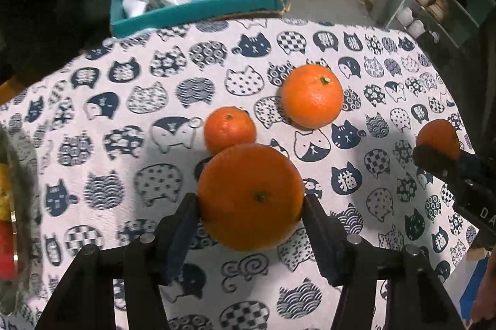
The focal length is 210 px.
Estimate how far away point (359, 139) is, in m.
0.22
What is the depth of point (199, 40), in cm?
21.9
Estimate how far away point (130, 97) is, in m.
0.19
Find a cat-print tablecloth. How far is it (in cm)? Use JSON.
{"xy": [119, 116], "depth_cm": 18.1}
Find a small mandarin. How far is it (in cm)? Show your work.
Pixel: (229, 129)
Opposite edges: (203, 136), (252, 120)
Size in pixels = sqrt((252 - 203)^2 + (136 - 120)^2) = 52 px
Actual size: about 4.1 cm
Depth = focal length * actual size / size in pixels = 210 * 4.1 / 52 = 16.6 cm
